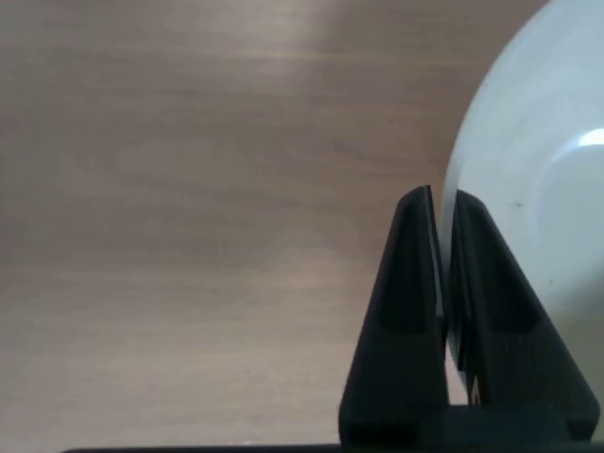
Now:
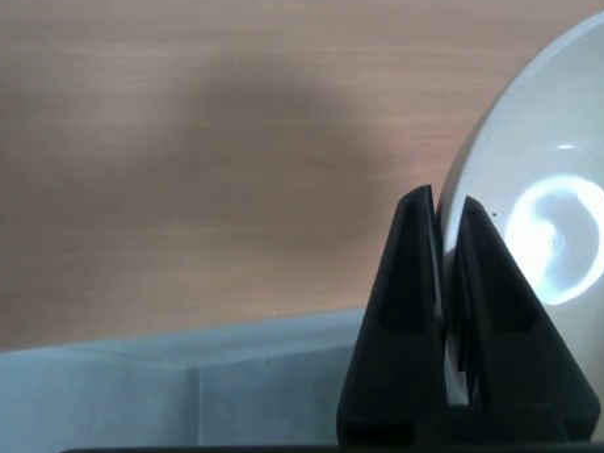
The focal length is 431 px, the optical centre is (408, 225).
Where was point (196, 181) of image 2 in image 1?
[111, 179]
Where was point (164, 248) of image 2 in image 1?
[57, 309]
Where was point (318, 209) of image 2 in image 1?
[347, 248]
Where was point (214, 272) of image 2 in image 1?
[150, 357]
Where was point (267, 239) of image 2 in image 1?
[246, 302]
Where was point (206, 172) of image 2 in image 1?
[131, 161]
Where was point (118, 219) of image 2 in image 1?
out of view
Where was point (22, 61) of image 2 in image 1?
out of view
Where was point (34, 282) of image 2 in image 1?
out of view
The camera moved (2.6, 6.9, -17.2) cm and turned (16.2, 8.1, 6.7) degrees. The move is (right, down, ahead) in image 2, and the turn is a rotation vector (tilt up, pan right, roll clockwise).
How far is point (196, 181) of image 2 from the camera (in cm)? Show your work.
Same point in image 1: (111, 179)
Lens distortion: small
Without the rotation = (111, 179) rotated by (-16.2, -8.1, -6.7) degrees = (6, 348)
Parallax in x = 6 − 196 = -190 px
Pixels from centre = 6 − 408 = -402 px
Depth = (focal length × move right − pixels from centre × move ahead) ÷ parallax = (431 × 2.6 − (-402) × (-17.2)) ÷ (-190) = (1120.6 − 6914.4) ÷ (-190) = -5793.8 ÷ (-190) = 30.5 cm
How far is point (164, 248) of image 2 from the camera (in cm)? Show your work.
Same point in image 1: (57, 309)
Lens distortion: too large to triangulate
Estimated depth ≈ 29.0 cm
